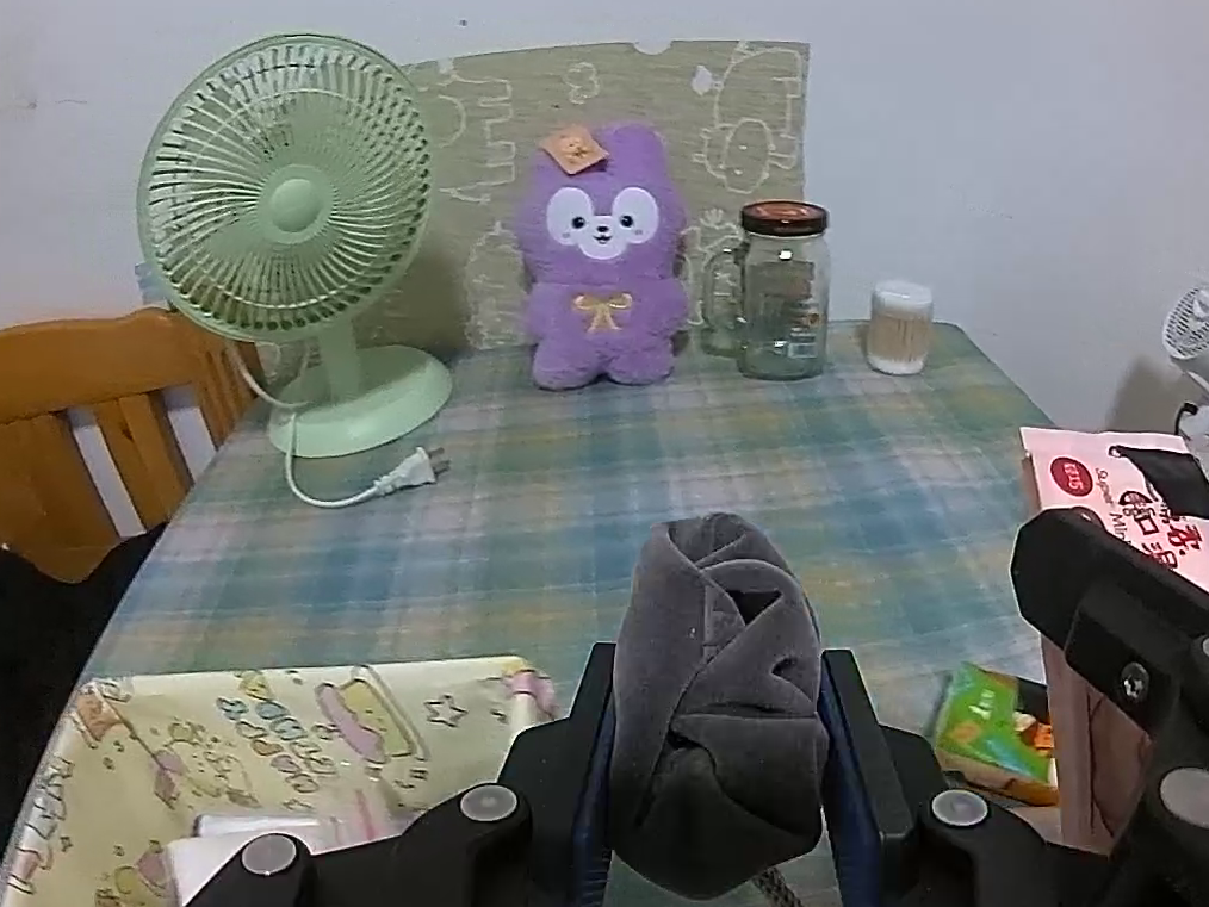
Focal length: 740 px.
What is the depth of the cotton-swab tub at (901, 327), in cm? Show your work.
True span ≈ 8.3 cm
Opposite edges: (892, 375), (907, 282)
Span in pixels = sqrt((907 - 892)^2 + (375 - 282)^2) = 94 px
Depth = focal length * true span / span in pixels = 740 * 8.3 / 94 = 65.3 cm
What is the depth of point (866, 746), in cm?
9.1
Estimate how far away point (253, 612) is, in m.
0.38
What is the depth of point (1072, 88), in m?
0.61
